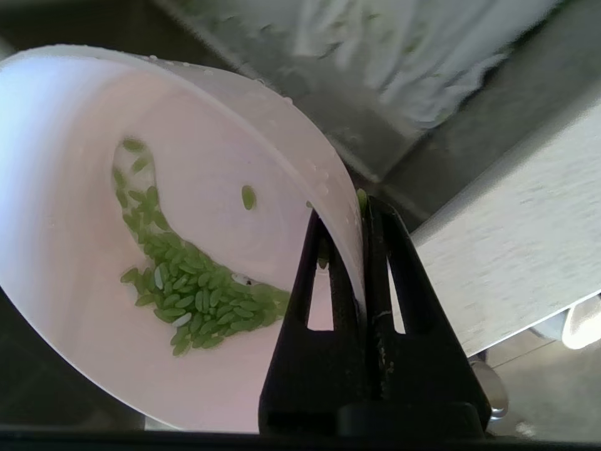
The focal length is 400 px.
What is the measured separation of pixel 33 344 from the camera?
45.2cm

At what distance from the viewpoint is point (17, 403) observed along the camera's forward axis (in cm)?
43.9

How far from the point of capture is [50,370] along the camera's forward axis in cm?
45.9

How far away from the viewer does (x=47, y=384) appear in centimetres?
45.8

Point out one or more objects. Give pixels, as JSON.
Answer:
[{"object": "bowl", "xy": [70, 207]}]

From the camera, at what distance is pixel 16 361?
0.45m
